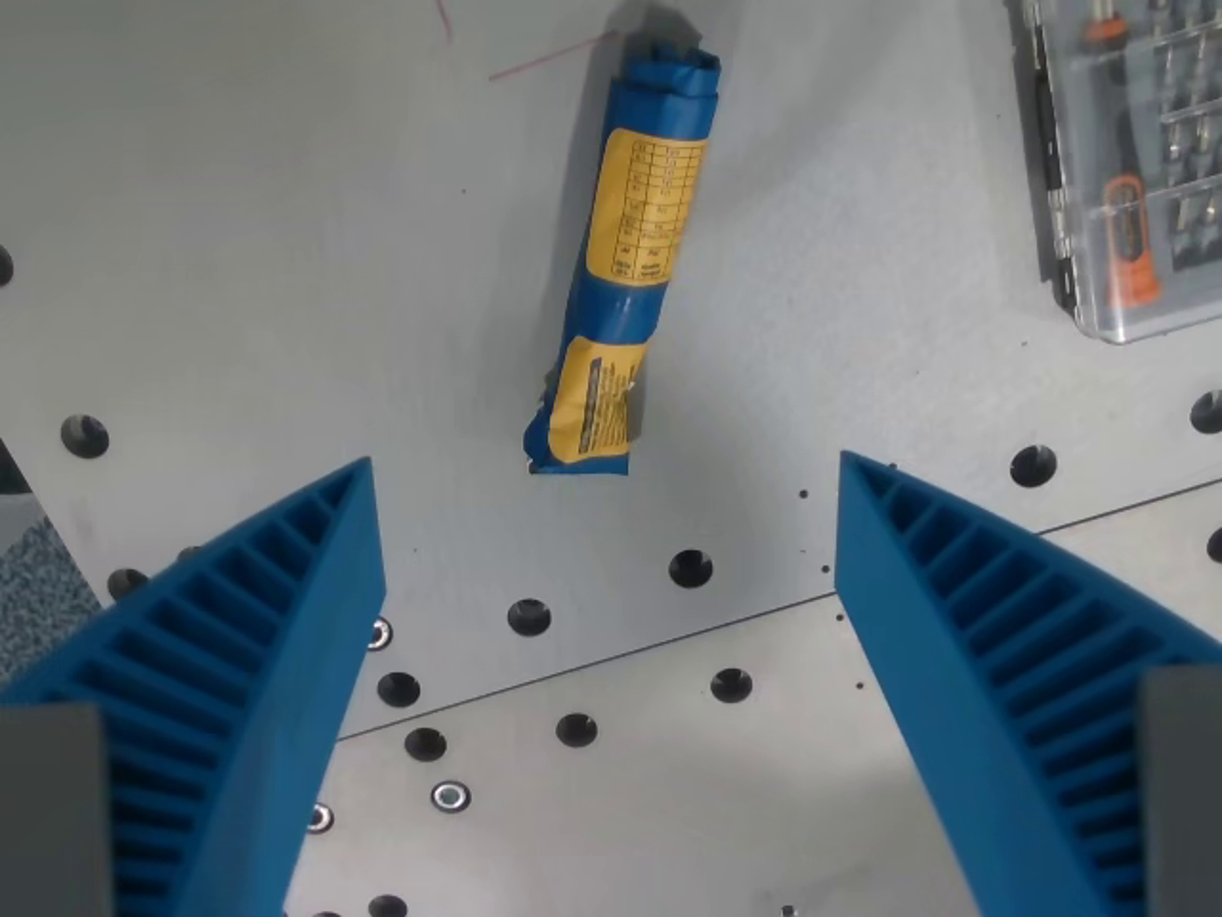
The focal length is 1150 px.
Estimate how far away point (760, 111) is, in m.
0.398
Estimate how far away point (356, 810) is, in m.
0.523
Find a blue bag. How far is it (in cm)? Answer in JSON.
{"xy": [631, 258], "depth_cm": 38.3}
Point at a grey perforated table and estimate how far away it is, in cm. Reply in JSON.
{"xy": [268, 249], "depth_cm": 41.3}
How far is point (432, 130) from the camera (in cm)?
39.7
